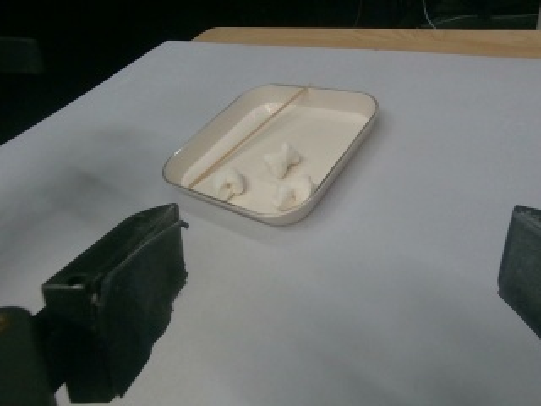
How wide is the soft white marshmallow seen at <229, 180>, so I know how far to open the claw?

2 centimeters

